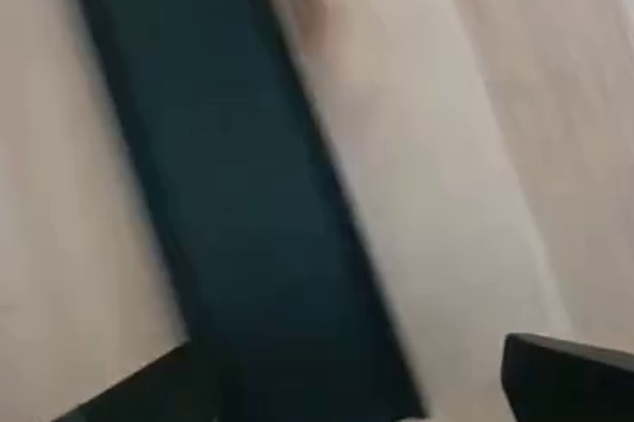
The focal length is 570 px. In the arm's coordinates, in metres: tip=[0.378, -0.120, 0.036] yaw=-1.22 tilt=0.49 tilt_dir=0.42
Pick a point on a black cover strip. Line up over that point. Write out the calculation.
Black cover strip: at (281, 305)
Going straight down, the gripper lands at: (351, 349)
Error right in the image ≈ -0.018 m
Error up in the image ≈ 0.011 m
Image right, in the arm's axes = (cos(yaw), sin(yaw)) = (cos(-1.22), sin(-1.22)) = (0.344, -0.939)
Image up, in the arm's axes = (-sin(yaw), cos(yaw)) = (0.939, 0.344)
Move = error right × image right + error up × image up = -0.018 × (0.344, -0.939) + 0.011 × (0.939, 0.344) = (0.004, 0.021) m
Goal = tip + move = (0.378, -0.120) + (0.004, 0.021) = (0.382, -0.099) m
Length of the move = √(0.004² + 0.021²) = 0.021 m
Lined up already (within 0.02 m)? 0.021 ≥ 0.02, so no
